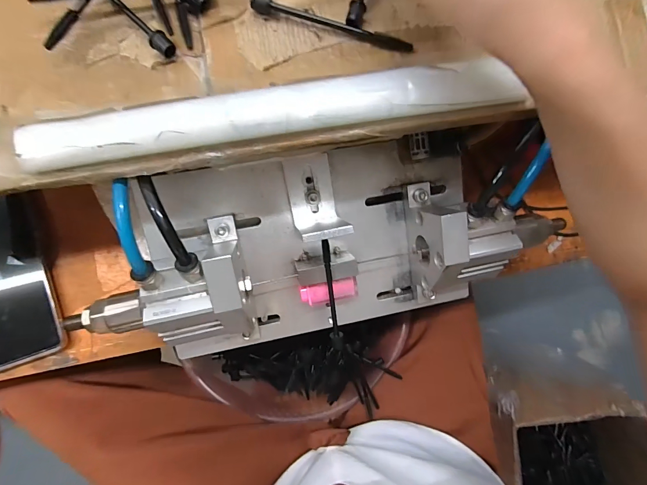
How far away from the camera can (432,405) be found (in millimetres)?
455

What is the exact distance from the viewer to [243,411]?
1.532ft

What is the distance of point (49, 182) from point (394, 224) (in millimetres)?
246

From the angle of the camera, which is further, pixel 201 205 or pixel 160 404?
pixel 160 404

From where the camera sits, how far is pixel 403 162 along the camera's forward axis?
29.5cm

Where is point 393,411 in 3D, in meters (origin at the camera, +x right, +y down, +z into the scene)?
(0.097, 0.234, 0.468)

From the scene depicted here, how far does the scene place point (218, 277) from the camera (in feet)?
0.729

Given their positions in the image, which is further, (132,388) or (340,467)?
(132,388)

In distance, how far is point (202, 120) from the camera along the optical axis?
0.611ft

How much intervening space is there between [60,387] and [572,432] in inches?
36.40

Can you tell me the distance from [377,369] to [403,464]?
0.131 metres

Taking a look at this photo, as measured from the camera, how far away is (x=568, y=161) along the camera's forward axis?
0.191 meters

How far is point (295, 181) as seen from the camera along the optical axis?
0.916ft

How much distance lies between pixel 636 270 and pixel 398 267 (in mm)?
162

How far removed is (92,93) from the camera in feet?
0.646

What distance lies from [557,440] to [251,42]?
915 millimetres

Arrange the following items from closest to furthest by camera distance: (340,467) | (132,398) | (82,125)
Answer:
(82,125)
(340,467)
(132,398)

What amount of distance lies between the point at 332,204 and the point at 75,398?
363 millimetres

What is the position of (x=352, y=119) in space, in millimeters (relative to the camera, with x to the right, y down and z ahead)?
(17, -71, 197)

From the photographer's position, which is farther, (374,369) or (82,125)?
(374,369)

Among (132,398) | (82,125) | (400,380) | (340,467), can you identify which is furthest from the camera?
(400,380)

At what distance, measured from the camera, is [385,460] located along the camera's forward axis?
380mm

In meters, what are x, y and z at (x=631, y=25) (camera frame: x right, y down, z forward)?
(0.204, -0.144, 0.225)
